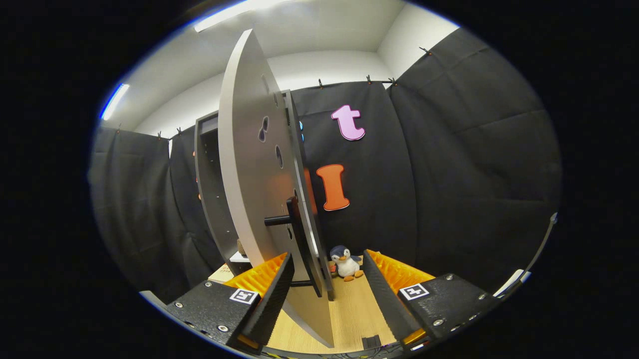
(1) What's the distance from my viewpoint to point (384, 192)?
Solution: 1010 mm
(2) Is point (223, 205) farther from the camera than point (239, 250), or is it the other way around?
Solution: Point (223, 205)
(3) As seen in the photo, which lies farther from the camera: point (378, 214) or point (230, 246)?
Solution: Point (378, 214)
(4) From where this photo was taken, how far away is point (293, 74)?
Solution: 1020 mm
(5) How far off is point (372, 128) from whoever took this picture?
Solution: 989 mm
